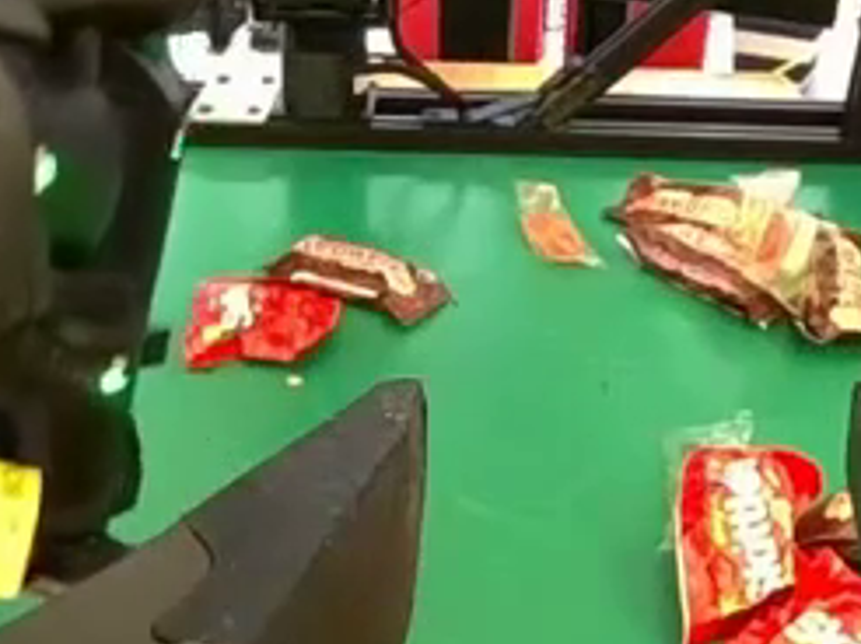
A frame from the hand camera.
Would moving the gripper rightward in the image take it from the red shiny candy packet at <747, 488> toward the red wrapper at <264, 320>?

No.

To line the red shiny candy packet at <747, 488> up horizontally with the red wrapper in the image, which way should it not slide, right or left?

Right.

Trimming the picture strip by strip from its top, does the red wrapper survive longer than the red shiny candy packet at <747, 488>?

No.

